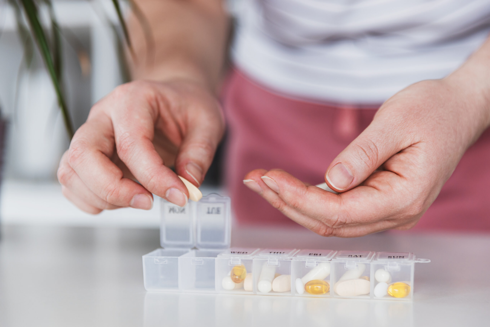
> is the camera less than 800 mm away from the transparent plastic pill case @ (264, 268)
yep
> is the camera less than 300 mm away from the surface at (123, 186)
nope
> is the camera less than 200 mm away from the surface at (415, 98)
nope
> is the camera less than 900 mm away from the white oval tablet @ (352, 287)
yep
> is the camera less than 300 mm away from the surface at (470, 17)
nope
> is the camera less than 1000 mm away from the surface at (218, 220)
yep
